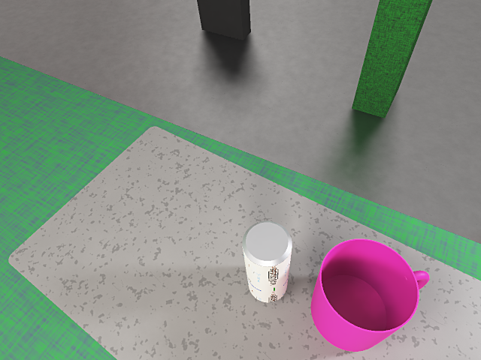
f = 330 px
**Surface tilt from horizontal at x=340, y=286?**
0°

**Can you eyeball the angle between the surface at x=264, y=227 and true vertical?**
90°

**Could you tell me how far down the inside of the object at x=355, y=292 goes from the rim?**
105mm

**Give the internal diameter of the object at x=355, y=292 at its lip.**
95mm

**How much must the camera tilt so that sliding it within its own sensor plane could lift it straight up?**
53°

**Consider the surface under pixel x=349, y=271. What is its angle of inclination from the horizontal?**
88°

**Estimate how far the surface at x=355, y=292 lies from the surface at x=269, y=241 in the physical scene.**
171mm

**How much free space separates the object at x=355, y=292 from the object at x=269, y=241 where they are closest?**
33mm

